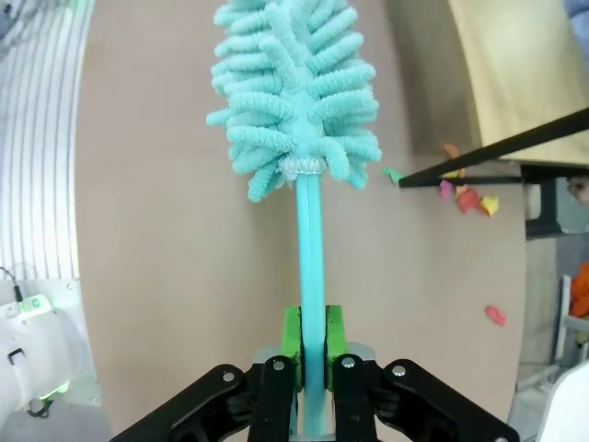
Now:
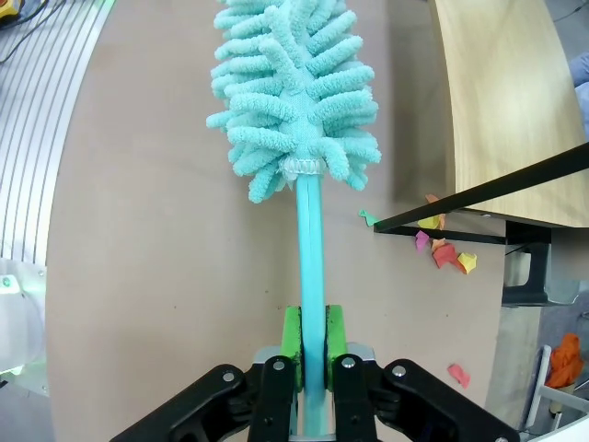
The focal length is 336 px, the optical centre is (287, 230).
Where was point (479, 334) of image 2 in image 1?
[510, 273]
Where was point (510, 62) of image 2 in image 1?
[511, 12]
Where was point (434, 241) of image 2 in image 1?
[457, 188]
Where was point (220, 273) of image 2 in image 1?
[256, 251]
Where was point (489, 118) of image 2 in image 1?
[502, 69]
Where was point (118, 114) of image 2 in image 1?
[120, 112]
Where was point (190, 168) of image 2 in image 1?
[206, 153]
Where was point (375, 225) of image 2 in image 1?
[400, 181]
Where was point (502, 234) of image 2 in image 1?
[518, 174]
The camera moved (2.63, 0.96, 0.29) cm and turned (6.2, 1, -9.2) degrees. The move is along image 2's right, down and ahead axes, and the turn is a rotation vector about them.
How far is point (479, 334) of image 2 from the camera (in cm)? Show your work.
Same point in image 1: (510, 273)
Lens distortion: too large to triangulate
Depth ≈ 34.4 cm
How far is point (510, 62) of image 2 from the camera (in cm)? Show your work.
Same point in image 1: (511, 12)
Lens distortion: too large to triangulate
Depth ≈ 20.8 cm
